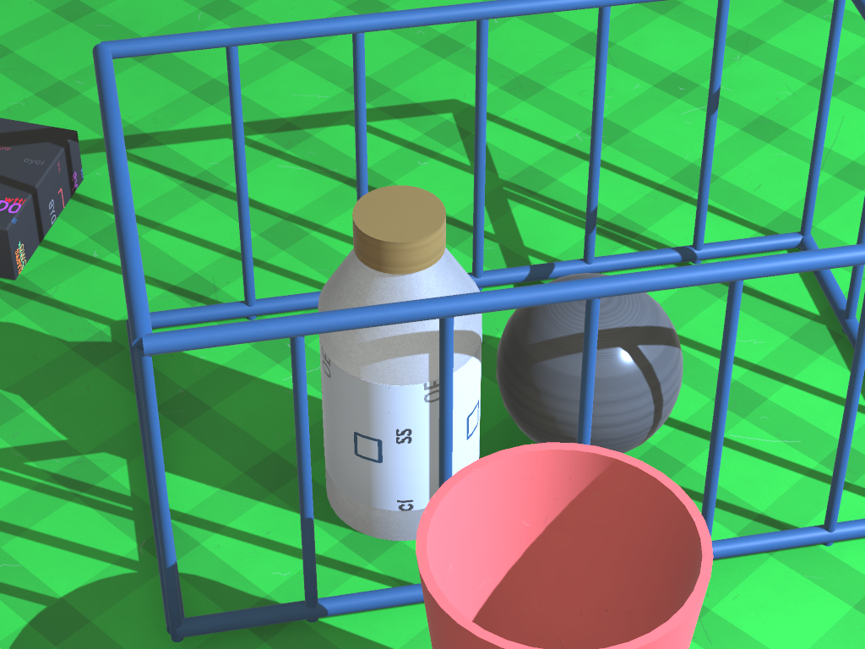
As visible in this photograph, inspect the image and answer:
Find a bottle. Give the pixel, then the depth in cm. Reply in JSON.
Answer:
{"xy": [394, 368], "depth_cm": 67.9}

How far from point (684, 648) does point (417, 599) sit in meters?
0.15

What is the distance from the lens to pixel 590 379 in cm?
65.6

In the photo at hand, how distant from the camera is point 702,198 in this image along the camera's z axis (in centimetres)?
82.7

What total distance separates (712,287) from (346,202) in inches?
6.21

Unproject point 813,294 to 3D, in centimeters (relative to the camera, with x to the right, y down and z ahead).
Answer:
(15.2, -1.2, 83.4)

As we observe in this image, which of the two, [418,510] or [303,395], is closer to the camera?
[303,395]

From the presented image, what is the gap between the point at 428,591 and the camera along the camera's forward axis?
569 mm

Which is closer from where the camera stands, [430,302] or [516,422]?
[430,302]

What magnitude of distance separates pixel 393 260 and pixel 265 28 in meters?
0.12

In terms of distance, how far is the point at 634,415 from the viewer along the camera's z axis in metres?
0.72

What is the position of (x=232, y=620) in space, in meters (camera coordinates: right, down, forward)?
(-0.066, 0.098, 0.695)

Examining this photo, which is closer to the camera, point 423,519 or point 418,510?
point 423,519

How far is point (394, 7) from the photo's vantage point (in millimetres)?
995

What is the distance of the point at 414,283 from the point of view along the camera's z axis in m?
0.67

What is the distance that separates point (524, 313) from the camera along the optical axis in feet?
2.42

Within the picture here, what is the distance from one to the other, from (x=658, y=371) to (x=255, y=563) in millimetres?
154

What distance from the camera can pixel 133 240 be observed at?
64.7cm
